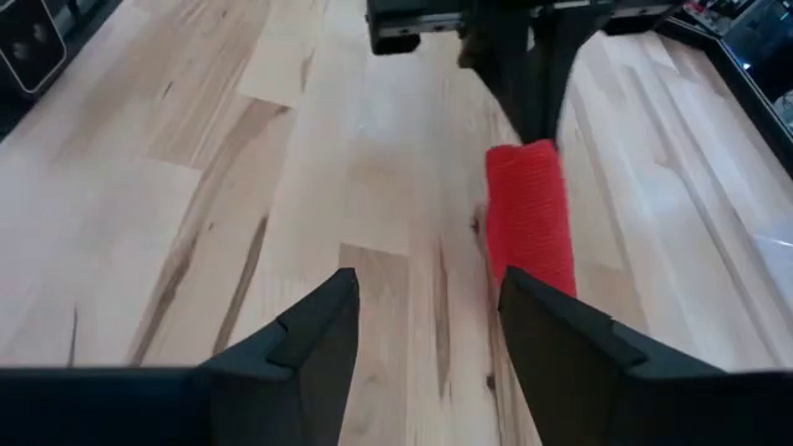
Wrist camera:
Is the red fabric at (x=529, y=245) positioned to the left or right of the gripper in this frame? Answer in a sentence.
To line up with the red fabric at (x=529, y=245), the gripper must shift right.
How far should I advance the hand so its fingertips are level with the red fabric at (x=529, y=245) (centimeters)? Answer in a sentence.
The along-axis distance from the fingertips to the red fabric at (x=529, y=245) works out to 9.3 centimetres.
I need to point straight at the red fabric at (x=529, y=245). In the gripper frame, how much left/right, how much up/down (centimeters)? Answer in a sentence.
The in-plane displacement from the gripper axis to the red fabric at (x=529, y=245) amounts to 5.8 centimetres right and 2.9 centimetres down.
